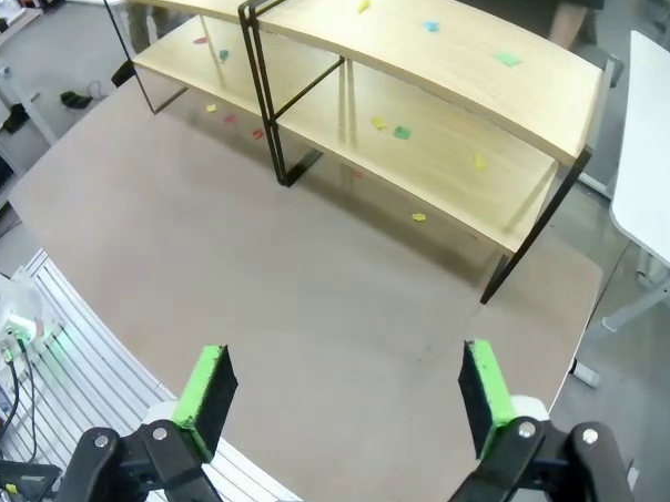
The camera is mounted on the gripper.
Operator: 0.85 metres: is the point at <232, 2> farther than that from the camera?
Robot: No
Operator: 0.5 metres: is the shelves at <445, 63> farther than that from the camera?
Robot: No
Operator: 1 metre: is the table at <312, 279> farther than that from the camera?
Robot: No
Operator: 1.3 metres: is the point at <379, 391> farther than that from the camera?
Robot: No
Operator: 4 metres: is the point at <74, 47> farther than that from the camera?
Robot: No
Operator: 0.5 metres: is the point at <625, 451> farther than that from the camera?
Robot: Yes
